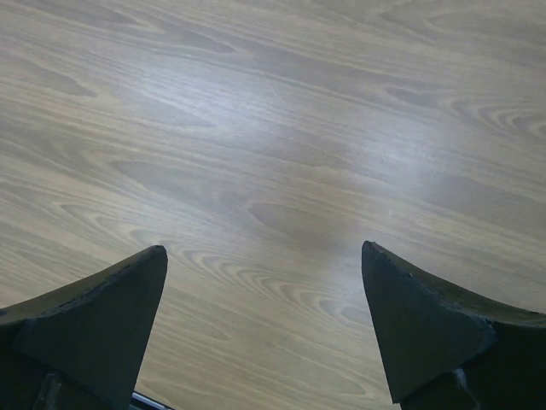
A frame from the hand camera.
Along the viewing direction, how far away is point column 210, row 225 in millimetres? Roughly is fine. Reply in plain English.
Along the camera's viewing axis, point column 210, row 225 is 347 mm out.
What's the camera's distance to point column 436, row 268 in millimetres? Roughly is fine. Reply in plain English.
Seen from the camera, point column 436, row 268 lies at a depth of 310 mm.
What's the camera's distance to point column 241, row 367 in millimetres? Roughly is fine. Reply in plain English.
The depth of point column 241, row 367 is 363 mm.
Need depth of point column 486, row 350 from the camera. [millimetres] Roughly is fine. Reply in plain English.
From the look of it, point column 486, row 350 is 61 mm from the camera.
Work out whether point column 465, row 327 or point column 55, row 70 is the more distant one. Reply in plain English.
Between point column 465, row 327 and point column 55, row 70, the more distant from the lens is point column 55, row 70.
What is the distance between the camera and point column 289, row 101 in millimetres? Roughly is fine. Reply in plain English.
The photo places point column 289, row 101 at a depth of 314 mm.
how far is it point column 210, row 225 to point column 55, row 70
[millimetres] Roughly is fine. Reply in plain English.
A straight line from point column 210, row 225 to point column 55, row 70 would be 236 mm long.
